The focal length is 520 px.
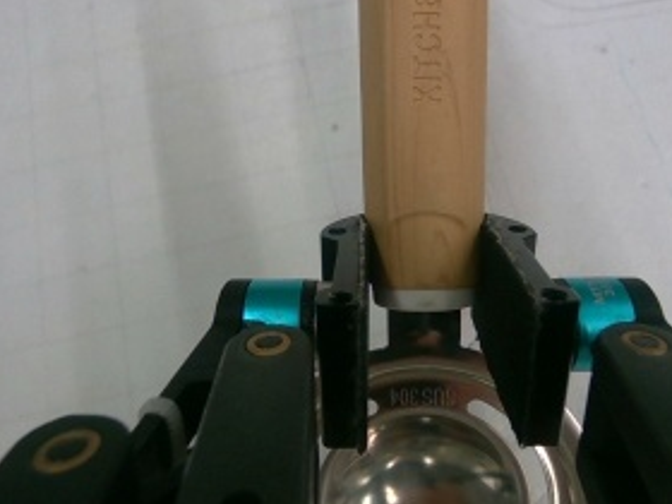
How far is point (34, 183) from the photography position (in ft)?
0.58

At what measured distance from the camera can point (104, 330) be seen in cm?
16.2

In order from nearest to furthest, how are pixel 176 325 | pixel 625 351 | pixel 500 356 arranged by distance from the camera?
pixel 625 351 < pixel 500 356 < pixel 176 325

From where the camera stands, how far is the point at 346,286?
0.08 m

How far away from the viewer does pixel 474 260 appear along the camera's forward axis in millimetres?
100

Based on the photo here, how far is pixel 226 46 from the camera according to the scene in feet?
0.60

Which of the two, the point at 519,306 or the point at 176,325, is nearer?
the point at 519,306

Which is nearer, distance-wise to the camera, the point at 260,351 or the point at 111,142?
the point at 260,351

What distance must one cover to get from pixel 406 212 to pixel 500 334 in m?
0.03

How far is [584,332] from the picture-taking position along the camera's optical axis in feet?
0.24

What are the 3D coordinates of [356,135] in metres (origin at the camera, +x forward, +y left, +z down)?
(0.171, -0.007, -0.038)

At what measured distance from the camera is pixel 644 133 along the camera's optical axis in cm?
16.4

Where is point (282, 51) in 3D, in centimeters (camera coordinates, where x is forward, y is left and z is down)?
(18.1, 1.9, -7.0)

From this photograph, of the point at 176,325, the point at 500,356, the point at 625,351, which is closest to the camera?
the point at 625,351

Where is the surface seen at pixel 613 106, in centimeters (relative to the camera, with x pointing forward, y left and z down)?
(16.7, -9.3, -4.9)

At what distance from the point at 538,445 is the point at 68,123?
0.17 m

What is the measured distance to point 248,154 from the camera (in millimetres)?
172

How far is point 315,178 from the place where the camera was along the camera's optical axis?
169mm

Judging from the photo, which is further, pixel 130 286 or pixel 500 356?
pixel 130 286

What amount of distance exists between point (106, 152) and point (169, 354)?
7.1 cm

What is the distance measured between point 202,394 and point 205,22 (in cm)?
15.5

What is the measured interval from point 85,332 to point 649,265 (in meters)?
0.17

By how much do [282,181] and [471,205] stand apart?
85 millimetres
